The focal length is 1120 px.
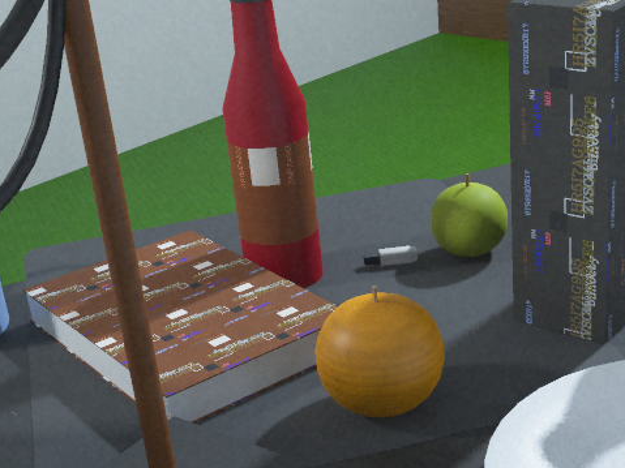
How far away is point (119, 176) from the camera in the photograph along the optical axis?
0.528m

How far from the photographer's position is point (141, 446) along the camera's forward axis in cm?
64.5

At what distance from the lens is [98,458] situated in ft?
2.183

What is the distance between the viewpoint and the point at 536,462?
1.957 ft

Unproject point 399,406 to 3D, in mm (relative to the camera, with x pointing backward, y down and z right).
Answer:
(-648, 101, 51)

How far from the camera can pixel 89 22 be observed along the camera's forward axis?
0.498 meters

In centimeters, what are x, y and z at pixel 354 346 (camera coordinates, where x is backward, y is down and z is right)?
(-63.9, 6.4, 2.4)

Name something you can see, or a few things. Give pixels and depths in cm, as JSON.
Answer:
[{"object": "bottle", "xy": [269, 141], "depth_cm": 79.7}, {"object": "box", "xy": [602, 129], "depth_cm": 67.0}, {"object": "plug", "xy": [392, 256], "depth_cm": 86.4}]

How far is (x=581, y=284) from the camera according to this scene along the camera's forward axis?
0.721 meters

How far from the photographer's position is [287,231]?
0.825 m

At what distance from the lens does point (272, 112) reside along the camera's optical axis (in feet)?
2.591

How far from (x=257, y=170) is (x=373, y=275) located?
126 millimetres
